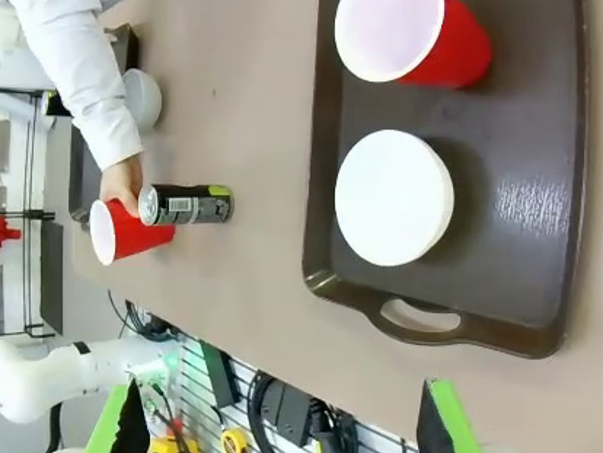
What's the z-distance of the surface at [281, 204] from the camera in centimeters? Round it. 62 cm
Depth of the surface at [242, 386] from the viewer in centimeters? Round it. 92 cm
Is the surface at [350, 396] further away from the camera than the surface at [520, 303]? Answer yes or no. yes
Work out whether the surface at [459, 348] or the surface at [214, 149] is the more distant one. the surface at [214, 149]
